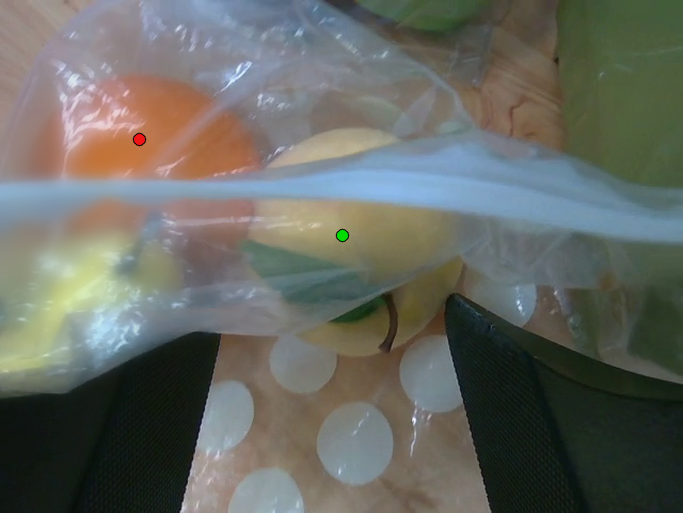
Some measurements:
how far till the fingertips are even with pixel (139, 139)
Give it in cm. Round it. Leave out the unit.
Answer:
5
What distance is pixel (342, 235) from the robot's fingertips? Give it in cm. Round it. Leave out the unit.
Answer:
4
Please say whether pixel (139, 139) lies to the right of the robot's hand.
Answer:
nope
